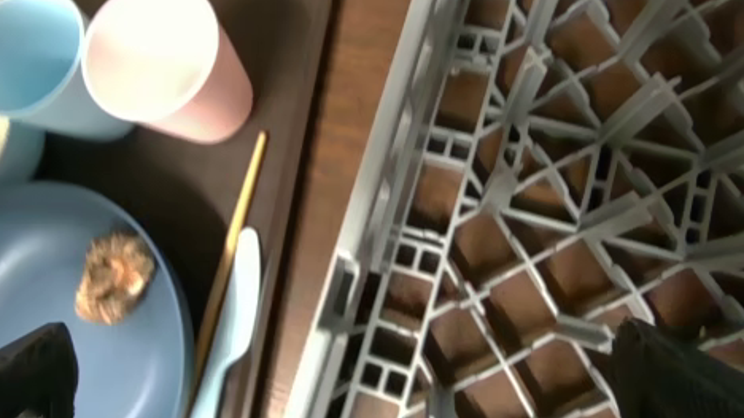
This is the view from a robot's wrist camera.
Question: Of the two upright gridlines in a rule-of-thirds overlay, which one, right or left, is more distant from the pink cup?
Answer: right

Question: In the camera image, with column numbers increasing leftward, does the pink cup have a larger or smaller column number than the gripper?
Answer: larger

